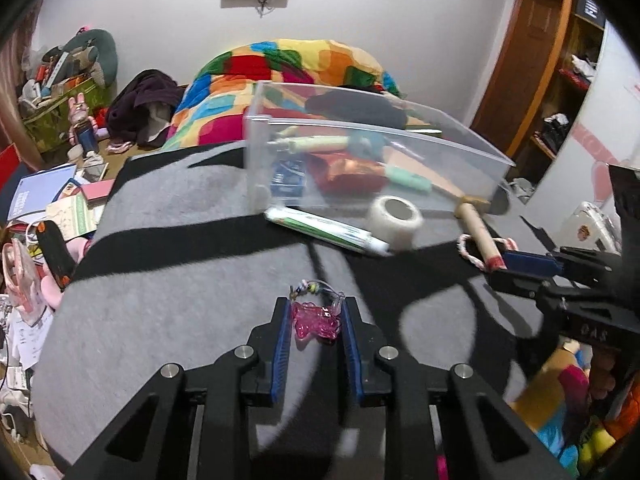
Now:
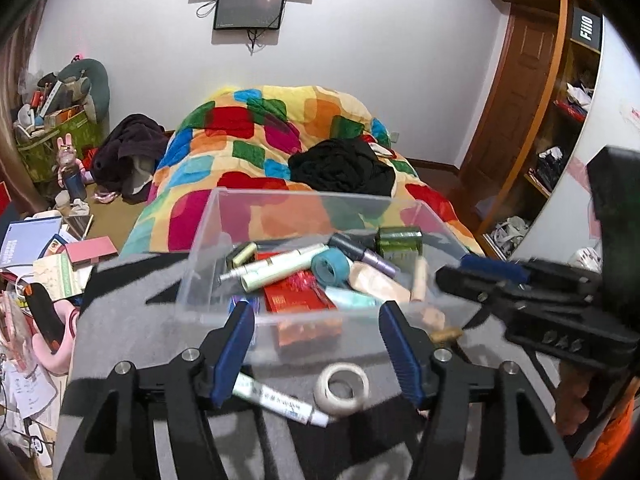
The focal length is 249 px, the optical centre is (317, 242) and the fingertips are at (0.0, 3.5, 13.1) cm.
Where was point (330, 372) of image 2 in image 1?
[384, 199]
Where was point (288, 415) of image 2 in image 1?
[346, 240]
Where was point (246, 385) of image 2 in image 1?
[299, 214]
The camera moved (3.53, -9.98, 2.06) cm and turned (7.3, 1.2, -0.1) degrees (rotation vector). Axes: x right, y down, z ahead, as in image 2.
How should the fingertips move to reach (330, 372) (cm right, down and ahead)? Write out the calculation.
In image 1: (384, 199)
Lens distortion: too large to triangulate
Depth ≈ 15.9 cm
Right of the camera ≈ 0.9 cm
Down from the camera ≈ 9.2 cm
From the fingertips = (right, down, depth) - fingertips = (0.9, 9.2, 15.9) - (0.0, 3.5, 13.1) = (0.9, 5.7, 2.8) cm
Would closing now pinch that exact spot? no
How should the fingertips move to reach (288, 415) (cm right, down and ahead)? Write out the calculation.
In image 1: (346, 240)
Lens distortion: too large to triangulate
Depth ≈ 13.8 cm
Right of the camera ≈ -2.0 cm
Down from the camera ≈ 11.7 cm
From the fingertips = (right, down, depth) - fingertips = (-2.0, 11.7, 13.8) - (0.0, 3.5, 13.1) = (-2.0, 8.2, 0.7) cm
Would closing now pinch that exact spot? no
